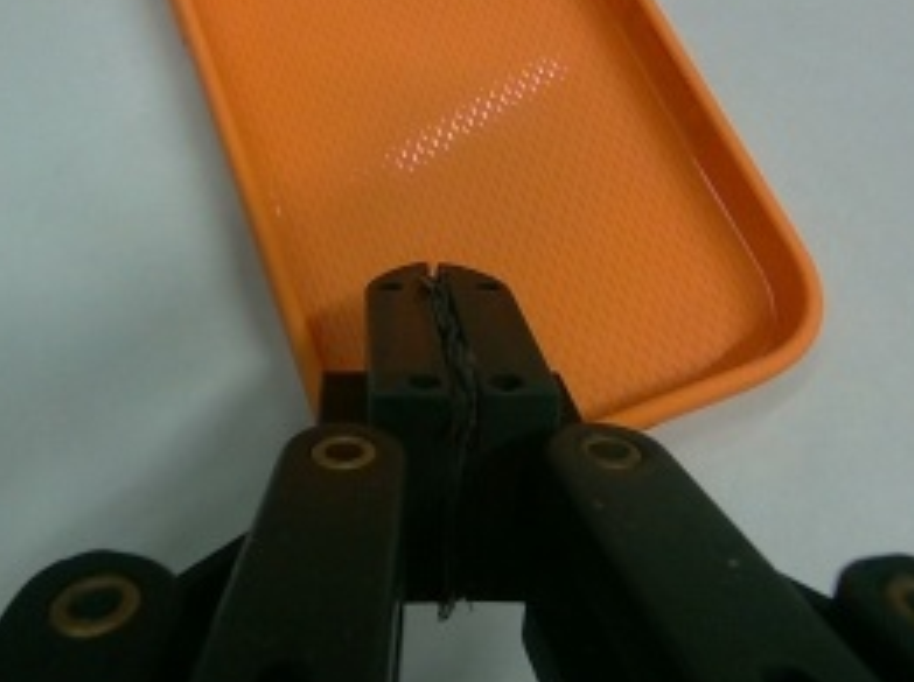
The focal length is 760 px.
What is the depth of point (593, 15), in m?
0.128
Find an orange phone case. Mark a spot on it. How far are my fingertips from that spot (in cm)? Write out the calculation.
Where the fingertips would meet: pixel (425, 359), depth ≈ 11.4 cm
Orange phone case: pixel (471, 124), depth ≈ 11.9 cm
Forward = object depth − fingertip depth = 11.9 − 11.4 = 0.5 cm
Right of the fingertips ≈ 0.8 cm
Down from the fingertips ≈ -3.7 cm
Total distance = √(forward² + right² + down²) = √(0.5² + 0.8² + (-3.7)²) = 3.8 cm
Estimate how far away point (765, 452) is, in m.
0.110
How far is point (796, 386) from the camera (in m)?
0.113
